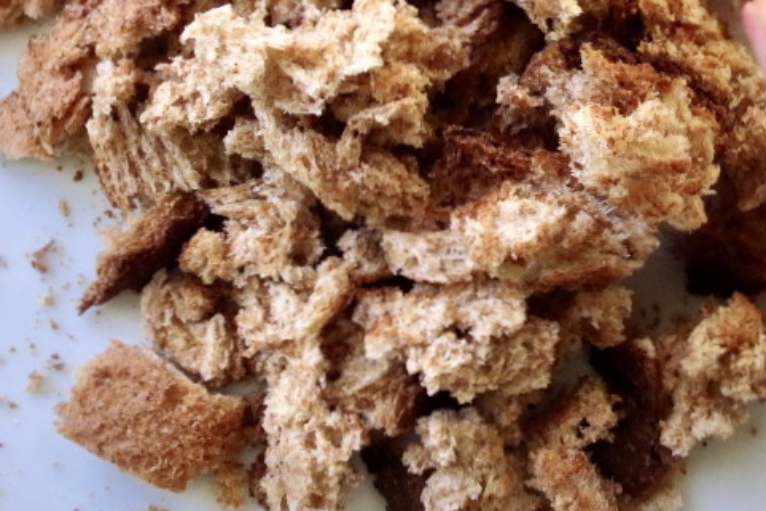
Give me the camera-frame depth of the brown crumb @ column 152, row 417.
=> Approximately 6.6 in
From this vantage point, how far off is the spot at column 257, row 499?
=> Approximately 6.9 in
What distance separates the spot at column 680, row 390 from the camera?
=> Approximately 6.6 in
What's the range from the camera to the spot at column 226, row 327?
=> Approximately 6.8 in
